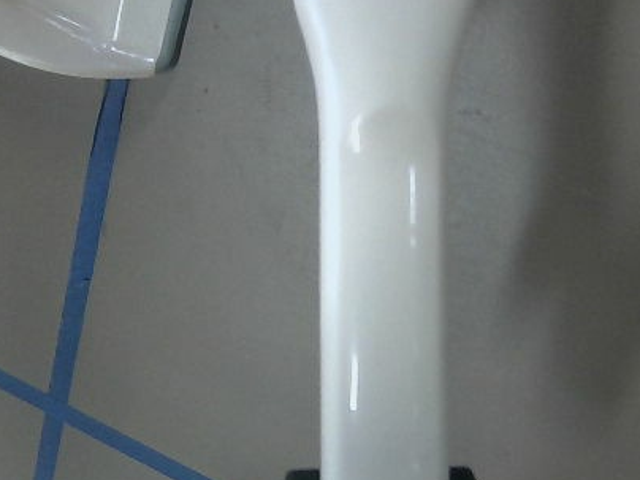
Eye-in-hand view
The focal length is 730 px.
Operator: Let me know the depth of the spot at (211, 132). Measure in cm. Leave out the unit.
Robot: 25.2
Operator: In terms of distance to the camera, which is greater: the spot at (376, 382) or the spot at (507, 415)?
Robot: spot at (507, 415)
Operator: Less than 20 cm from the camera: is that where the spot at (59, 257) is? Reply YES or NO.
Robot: NO
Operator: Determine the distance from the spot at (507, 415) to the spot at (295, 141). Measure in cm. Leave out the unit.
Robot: 11.7
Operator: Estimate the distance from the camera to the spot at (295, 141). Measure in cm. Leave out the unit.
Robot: 24.3
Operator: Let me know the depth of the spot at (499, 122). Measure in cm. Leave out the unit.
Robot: 21.8
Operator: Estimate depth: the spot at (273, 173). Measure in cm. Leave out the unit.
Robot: 24.9
